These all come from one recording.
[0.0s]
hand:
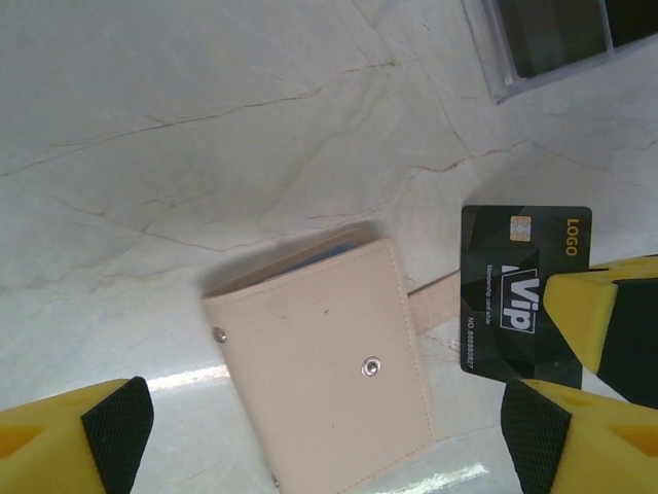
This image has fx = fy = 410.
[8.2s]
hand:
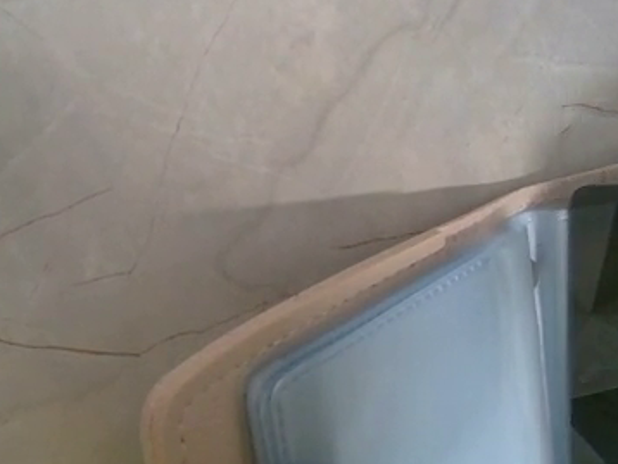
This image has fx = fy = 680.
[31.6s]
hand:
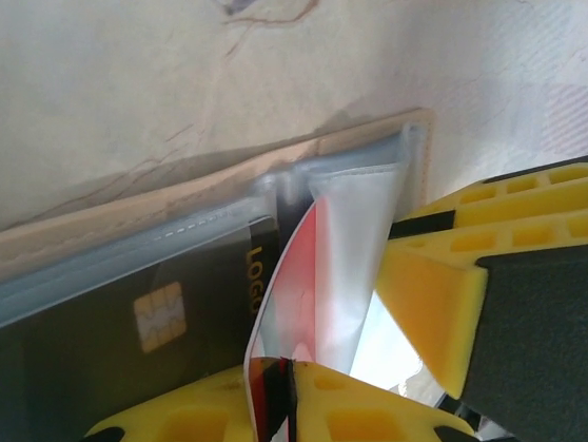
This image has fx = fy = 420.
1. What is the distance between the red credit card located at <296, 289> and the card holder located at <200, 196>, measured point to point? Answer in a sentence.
They're about 1.3 inches apart.
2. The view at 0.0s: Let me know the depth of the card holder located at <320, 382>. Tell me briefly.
6.6 inches, roughly.
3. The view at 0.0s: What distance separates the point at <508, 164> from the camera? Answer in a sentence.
The camera is 7.9 inches from the point at <508, 164>.
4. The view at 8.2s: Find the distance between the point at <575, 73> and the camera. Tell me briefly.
About 5.2 inches from the camera.
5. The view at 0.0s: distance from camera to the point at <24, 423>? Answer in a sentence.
It's 2.7 inches away.
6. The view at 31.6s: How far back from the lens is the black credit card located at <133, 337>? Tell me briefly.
Depth: 2.9 inches.
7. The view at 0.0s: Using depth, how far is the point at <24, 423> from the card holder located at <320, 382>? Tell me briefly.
About 4.5 inches.
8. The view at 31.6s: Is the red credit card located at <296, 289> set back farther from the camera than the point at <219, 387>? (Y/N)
Y
